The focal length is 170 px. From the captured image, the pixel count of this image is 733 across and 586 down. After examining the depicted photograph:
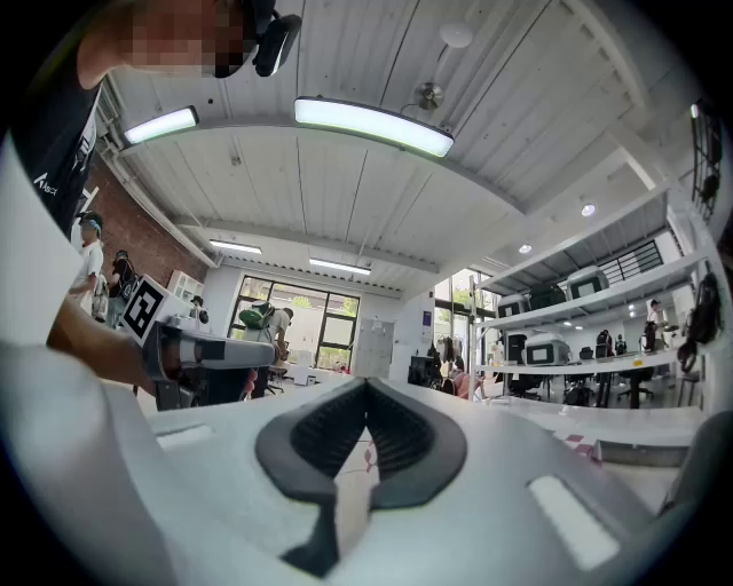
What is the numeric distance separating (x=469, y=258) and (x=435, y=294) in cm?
318.8

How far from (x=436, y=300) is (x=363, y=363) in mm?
3270

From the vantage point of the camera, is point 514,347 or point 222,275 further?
point 222,275

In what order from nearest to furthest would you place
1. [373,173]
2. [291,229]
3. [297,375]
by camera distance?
[373,173], [291,229], [297,375]

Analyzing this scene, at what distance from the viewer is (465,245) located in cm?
271.4

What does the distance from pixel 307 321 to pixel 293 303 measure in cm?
65.9

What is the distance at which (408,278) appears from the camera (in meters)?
4.391

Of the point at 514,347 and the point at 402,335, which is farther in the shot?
the point at 402,335

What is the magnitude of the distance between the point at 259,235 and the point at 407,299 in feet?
13.474

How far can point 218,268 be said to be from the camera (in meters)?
4.406

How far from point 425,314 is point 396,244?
307.4 cm

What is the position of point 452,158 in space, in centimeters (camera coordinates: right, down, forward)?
(90.4, -138.2, 140.8)

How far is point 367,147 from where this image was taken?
1.303 m

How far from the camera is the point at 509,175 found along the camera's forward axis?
53.68 inches

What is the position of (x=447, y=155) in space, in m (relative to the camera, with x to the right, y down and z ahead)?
(0.832, -1.396, 1.388)

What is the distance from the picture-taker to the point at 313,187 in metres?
2.040

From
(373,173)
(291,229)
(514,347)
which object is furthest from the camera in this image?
(291,229)

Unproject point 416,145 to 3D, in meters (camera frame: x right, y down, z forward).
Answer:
(0.402, -1.156, 1.094)

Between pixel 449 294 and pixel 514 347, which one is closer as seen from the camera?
pixel 514 347

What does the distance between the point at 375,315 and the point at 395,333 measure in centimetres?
81.2

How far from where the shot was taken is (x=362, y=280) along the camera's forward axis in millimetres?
4979

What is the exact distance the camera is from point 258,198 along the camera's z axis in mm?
2259

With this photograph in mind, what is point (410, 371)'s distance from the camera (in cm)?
454.2
